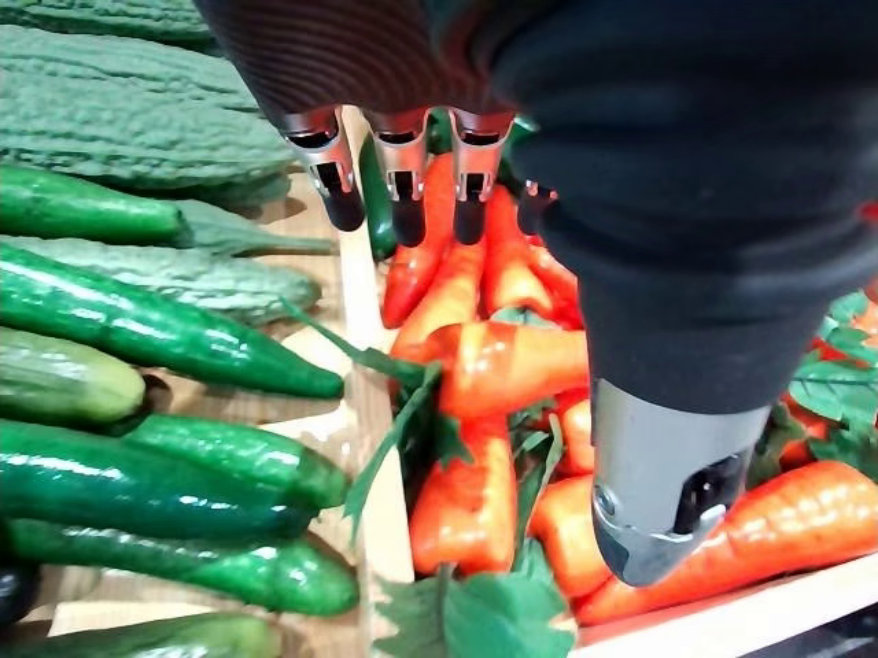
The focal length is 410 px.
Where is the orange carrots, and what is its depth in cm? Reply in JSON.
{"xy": [480, 384], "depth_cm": 16.9}
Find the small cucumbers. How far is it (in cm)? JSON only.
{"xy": [152, 329], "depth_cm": 18.5}
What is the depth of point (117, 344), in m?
0.18
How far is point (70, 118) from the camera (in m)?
0.20
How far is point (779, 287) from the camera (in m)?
0.05
